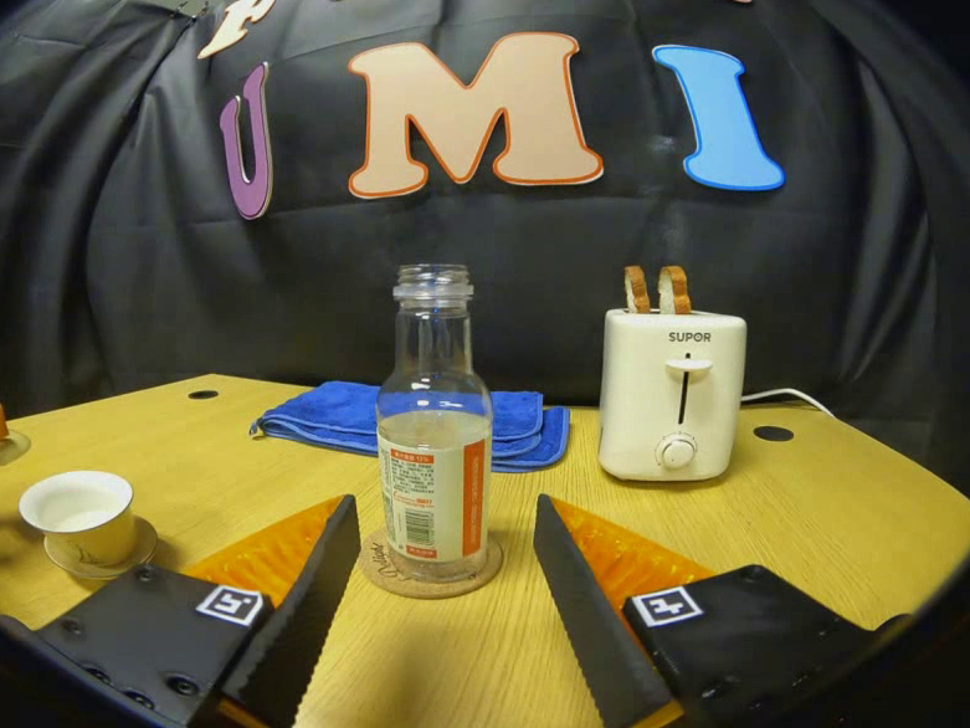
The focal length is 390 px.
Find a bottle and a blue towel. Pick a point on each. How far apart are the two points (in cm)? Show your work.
Bottle: pixel (435, 401), depth ~ 17.9 cm
Blue towel: pixel (324, 418), depth ~ 44.9 cm
Difference in the image plane ~ 17.0 cm
Depth difference = 44.9 - 17.9 = 27.0 cm
Distance = sqrt(difference in the image plane**2 + depth difference**2) = sqrt(17.0**2 + 27.0**2) = 31.9 cm
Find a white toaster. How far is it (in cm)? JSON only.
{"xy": [672, 352], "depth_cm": 27.9}
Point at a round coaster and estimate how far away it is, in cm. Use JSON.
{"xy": [374, 563], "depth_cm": 20.6}
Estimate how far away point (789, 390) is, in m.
0.442
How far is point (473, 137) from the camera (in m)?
0.507
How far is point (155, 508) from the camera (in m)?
0.229
